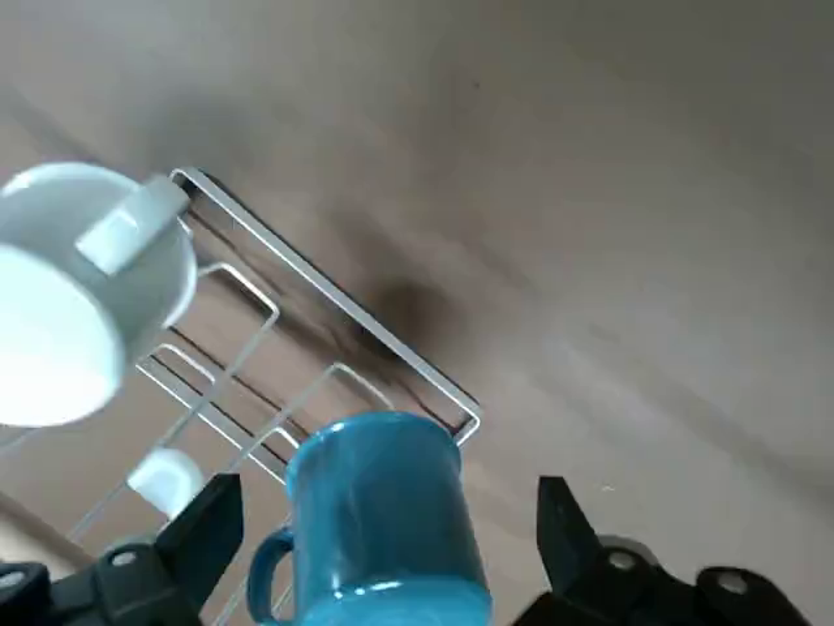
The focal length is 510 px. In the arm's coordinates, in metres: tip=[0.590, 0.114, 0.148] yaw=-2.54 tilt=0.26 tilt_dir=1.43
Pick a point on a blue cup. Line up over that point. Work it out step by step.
Blue cup: at (381, 540)
Spot straight below the gripper: (453, 329)
Gap right in the image ≈ -0.004 m
Gap up in the image ≈ -0.020 m
Image right, in the arm's axes = (cos(yaw), sin(yaw)) = (cos(-2.54), sin(-2.54)) = (-0.824, -0.566)
Image up, in the arm's axes = (-sin(yaw), cos(yaw)) = (0.566, -0.824)
Move = gap right × image right + gap up × image up = -0.004 × (-0.824, -0.566) + (-0.020) × (0.566, -0.824) = (-0.008, 0.019) m
New position = tip + move = (0.590, 0.114) + (-0.008, 0.019) = (0.582, 0.133) m
Length of the move = √((-0.008)² + 0.019²) = 0.021 m
Lined up before the move (within 0.02 m)? 0.021 ≥ 0.02, so no
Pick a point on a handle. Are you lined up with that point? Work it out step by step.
Handle: at (128, 228)
Spot straight below the gripper: (453, 329)
Gap right in the image ≈ -0.083 m
Gap up in the image ≈ 0.077 m
Image right, in the arm's axes = (cos(yaw), sin(yaw)) = (cos(-2.54), sin(-2.54)) = (-0.824, -0.566)
Image up, in the arm's axes = (-sin(yaw), cos(yaw)) = (0.566, -0.824)
Move = gap right × image right + gap up × image up = -0.083 × (-0.824, -0.566) + 0.077 × (0.566, -0.824) = (0.112, -0.016) m
New position = tip + move = (0.590, 0.114) + (0.112, -0.016) = (0.702, 0.098) m
Length of the move = √(0.112² + (-0.016)²) = 0.113 m
Lined up (within 0.02 m)? 0.113 ≥ 0.02, so no
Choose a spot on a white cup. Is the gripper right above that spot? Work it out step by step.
White cup: at (97, 253)
Spot straight below the gripper: (453, 329)
Gap right in the image ≈ -0.090 m
Gap up in the image ≈ 0.070 m
Image right, in the arm's axes = (cos(yaw), sin(yaw)) = (cos(-2.54), sin(-2.54)) = (-0.824, -0.566)
Image up, in the arm's axes = (-sin(yaw), cos(yaw)) = (0.566, -0.824)
Move = gap right × image right + gap up × image up = -0.090 × (-0.824, -0.566) + 0.070 × (0.566, -0.824) = (0.114, -0.007) m
New position = tip + move = (0.590, 0.114) + (0.114, -0.007) = (0.704, 0.107) m
Length of the move = √(0.114² + (-0.007)²) = 0.114 m
Lined up (within 0.02 m)? 0.114 ≥ 0.02, so no
